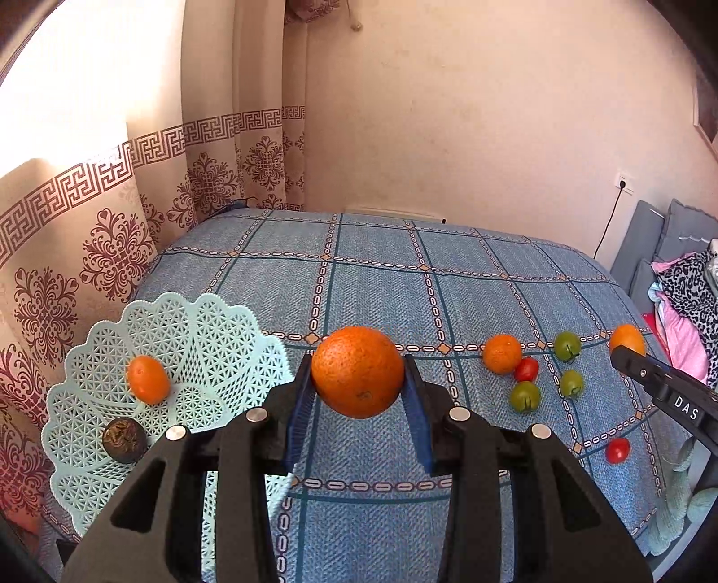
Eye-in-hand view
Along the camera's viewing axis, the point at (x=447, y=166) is 0.939 m out.
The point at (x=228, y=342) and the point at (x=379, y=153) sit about 0.944 m from each other.
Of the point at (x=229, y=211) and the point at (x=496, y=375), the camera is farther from the point at (x=229, y=211).
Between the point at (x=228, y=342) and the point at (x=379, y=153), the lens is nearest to the point at (x=228, y=342).
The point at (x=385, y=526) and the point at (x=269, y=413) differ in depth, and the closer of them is the point at (x=269, y=413).
